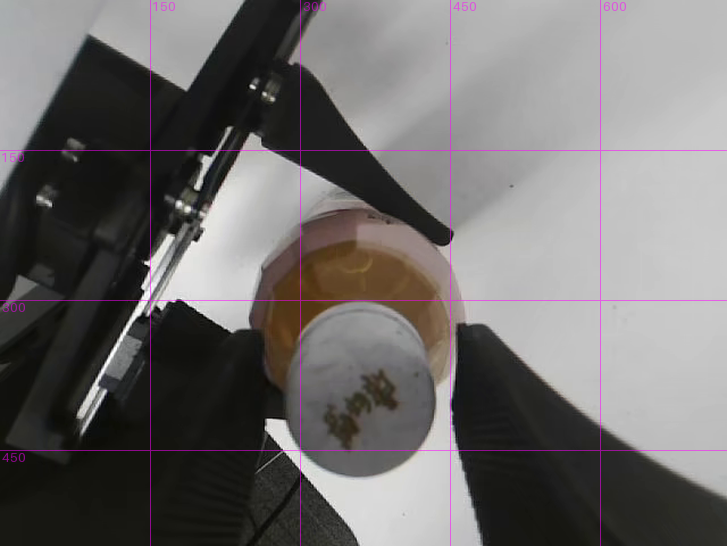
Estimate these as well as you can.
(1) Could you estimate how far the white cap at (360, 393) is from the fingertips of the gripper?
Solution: 1.0in
